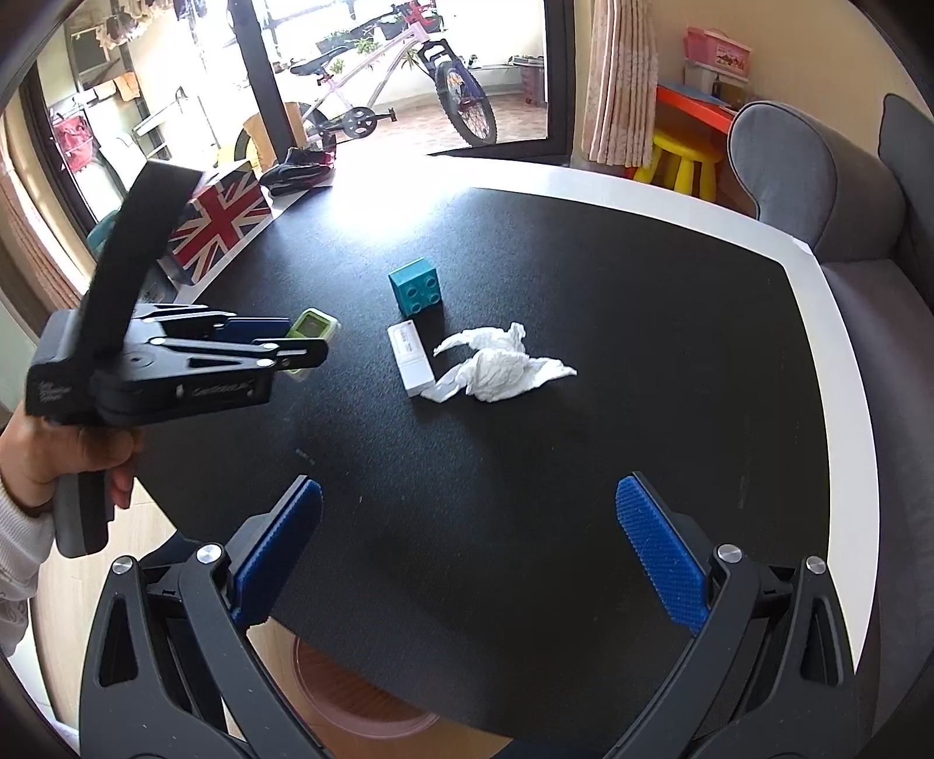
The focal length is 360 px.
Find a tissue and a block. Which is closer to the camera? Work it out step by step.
Tissue: pixel (501, 370), depth ≈ 20.3 cm
Block: pixel (416, 288), depth ≈ 25.1 cm
Compare the depths: 20.3 < 25.1
Closer: tissue
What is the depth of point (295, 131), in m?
1.021
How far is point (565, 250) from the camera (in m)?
0.296
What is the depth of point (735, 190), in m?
1.015
